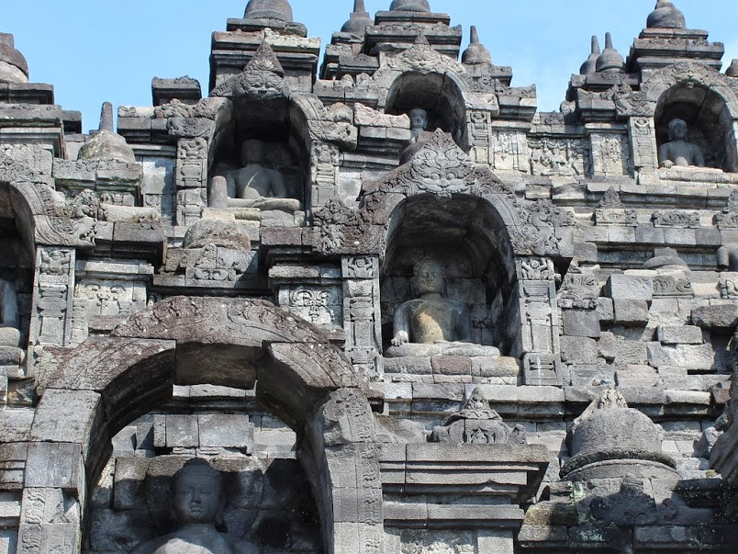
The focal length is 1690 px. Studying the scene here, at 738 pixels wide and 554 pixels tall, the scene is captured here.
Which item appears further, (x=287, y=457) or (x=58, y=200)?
(x=58, y=200)

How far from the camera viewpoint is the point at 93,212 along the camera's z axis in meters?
19.7

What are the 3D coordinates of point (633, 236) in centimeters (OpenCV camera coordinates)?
(364, -56, 2311)

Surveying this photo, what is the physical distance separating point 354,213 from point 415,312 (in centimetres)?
128

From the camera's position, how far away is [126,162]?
877 inches

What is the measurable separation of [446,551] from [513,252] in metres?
7.51

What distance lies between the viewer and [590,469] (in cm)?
1318

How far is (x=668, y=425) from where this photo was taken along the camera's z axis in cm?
1762

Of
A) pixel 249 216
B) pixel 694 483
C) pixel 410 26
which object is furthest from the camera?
pixel 410 26

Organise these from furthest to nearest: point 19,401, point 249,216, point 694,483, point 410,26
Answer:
1. point 410,26
2. point 249,216
3. point 19,401
4. point 694,483

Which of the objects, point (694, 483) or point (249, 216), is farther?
point (249, 216)

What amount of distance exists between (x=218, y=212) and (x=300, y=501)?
11622 mm

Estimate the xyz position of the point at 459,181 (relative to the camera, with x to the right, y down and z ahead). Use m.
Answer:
(1.00, -1.06, 18.77)

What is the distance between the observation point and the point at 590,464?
43.9 feet

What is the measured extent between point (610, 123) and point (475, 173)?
871 cm

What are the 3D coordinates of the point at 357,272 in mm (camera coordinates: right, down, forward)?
(-124, -50, 18481)

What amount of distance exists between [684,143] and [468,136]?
12.9ft

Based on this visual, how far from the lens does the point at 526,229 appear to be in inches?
728

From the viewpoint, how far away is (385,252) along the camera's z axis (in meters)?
18.8

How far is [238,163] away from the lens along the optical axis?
25.6 m

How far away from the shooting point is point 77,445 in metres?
11.3

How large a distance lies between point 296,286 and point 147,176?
6.63 metres

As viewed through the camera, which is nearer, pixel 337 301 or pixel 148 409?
pixel 148 409
